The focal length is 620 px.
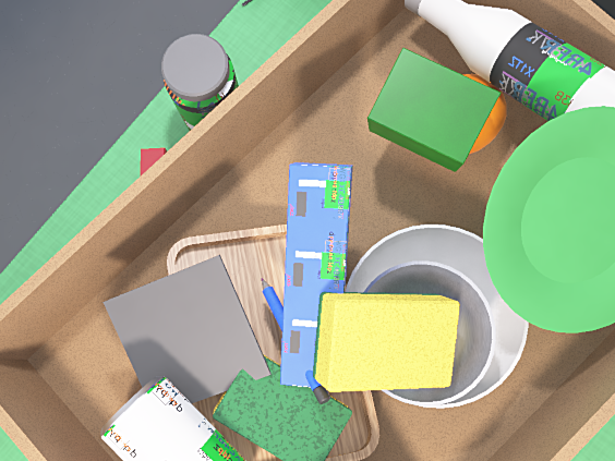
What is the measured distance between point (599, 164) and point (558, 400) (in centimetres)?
21.3

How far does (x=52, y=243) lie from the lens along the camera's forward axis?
636 mm

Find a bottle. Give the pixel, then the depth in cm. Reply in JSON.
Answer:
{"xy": [523, 57], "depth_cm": 53.9}

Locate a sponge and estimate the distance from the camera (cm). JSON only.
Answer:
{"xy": [384, 340], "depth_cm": 48.0}

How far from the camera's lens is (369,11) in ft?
2.005

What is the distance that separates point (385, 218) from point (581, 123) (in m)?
0.205

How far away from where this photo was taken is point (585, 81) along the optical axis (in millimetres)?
517

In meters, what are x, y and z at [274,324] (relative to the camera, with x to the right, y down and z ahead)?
(-0.032, 0.089, 0.584)

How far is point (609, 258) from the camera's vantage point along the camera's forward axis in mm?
536

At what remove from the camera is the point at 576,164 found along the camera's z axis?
0.512 meters

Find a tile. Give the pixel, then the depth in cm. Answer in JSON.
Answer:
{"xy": [189, 330], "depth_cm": 50.8}

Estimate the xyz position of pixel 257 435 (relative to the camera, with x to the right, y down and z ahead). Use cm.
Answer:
(-4.1, 16.9, 50.4)

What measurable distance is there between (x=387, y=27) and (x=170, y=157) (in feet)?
0.969

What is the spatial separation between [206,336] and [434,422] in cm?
23.9

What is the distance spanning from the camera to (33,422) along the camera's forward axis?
20.01 inches

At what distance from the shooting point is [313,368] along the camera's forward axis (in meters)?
0.495

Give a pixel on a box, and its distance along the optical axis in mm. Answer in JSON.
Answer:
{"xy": [431, 110], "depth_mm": 516}

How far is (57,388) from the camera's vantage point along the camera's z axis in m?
0.601
